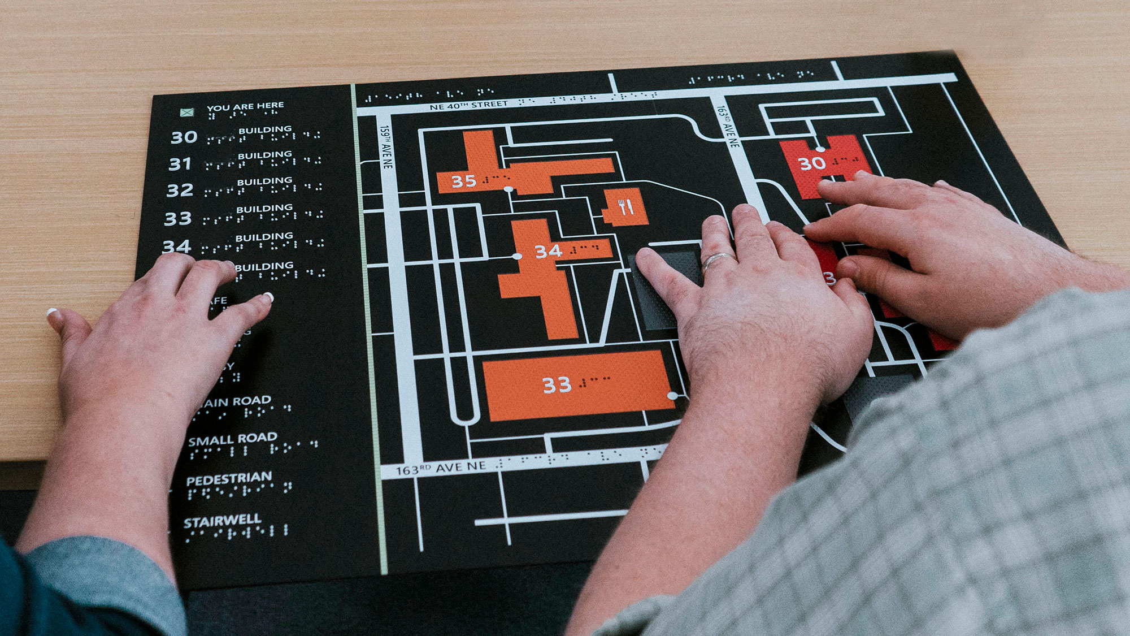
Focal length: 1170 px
how big is the black map board lengthwise
I need it in inches. Answer in a sentence. Measured along its longest side, the black map board is about 18.9 inches.
Can you tell how far the black map board is from the camera (inches)? Answer in a sentence. The camera's distance to the black map board comes out to 25.9 inches.
